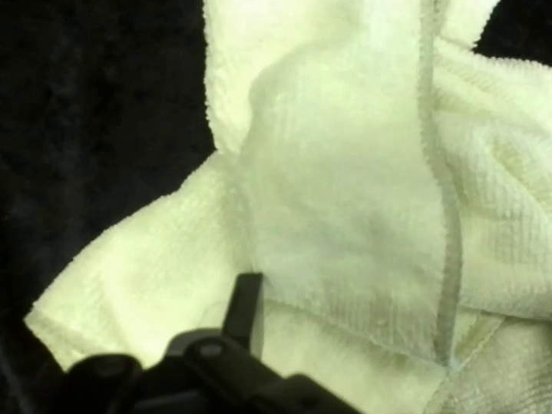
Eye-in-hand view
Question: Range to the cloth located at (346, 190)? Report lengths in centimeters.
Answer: 15.7 centimeters

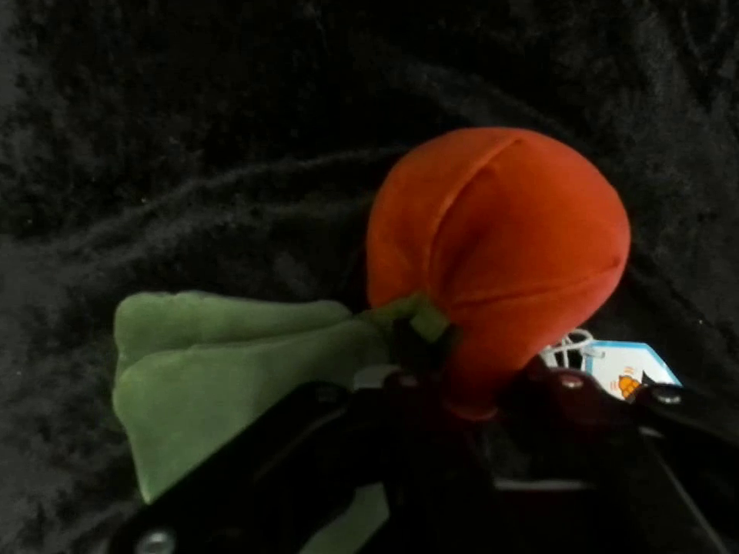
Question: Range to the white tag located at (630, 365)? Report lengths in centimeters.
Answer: 19.8 centimeters

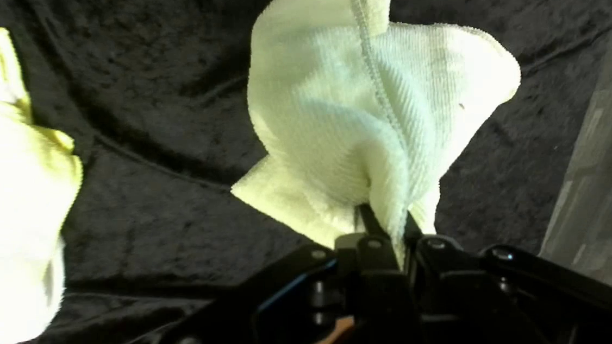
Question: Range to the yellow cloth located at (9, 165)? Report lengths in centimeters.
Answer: 28.2 centimeters

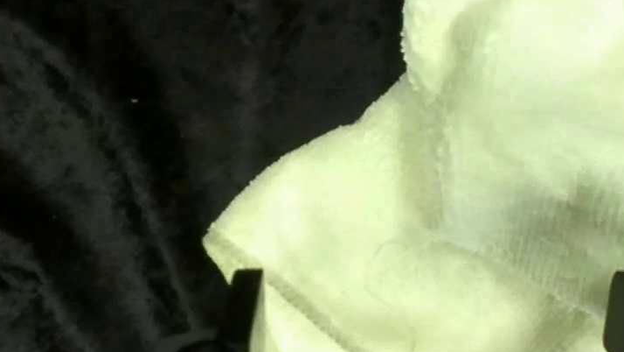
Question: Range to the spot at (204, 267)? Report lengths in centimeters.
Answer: 22.4 centimeters

